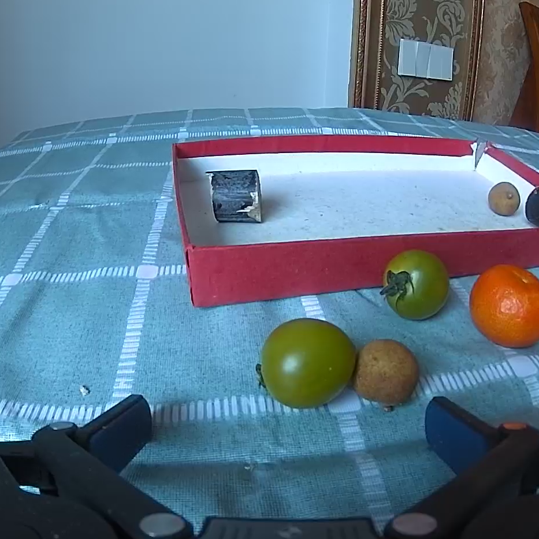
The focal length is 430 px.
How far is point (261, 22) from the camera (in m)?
0.776
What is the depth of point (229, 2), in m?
0.727
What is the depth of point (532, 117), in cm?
107.3
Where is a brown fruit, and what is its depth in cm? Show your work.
Pixel: (386, 373)
Opposite edges: (372, 401), (399, 342)
Size in pixels = √((399 - 372)² + (401 - 342)²) = 65 px
Actual size ≈ 2.5 cm
Distance from the camera = focal length × actual size / size in pixels = 430 × 2.5 / 65 = 16.5 cm
